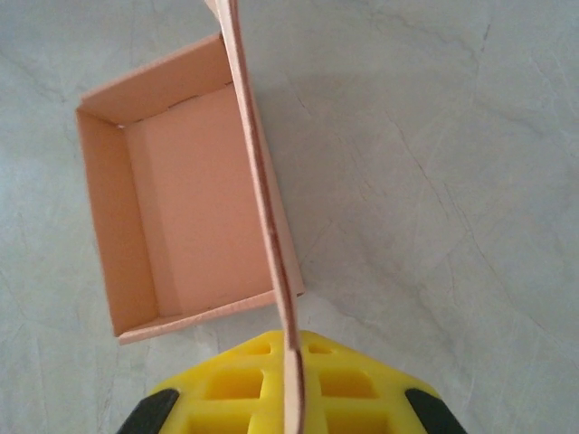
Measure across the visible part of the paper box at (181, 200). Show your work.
True span ≈ 14.9 cm
Opposite edges: (148, 66), (211, 318)
Span in pixels = √((211 − 148)² + (318 − 66)²) = 260 px
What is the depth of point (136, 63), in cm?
27.2
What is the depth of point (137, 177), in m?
0.252
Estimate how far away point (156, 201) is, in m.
0.245
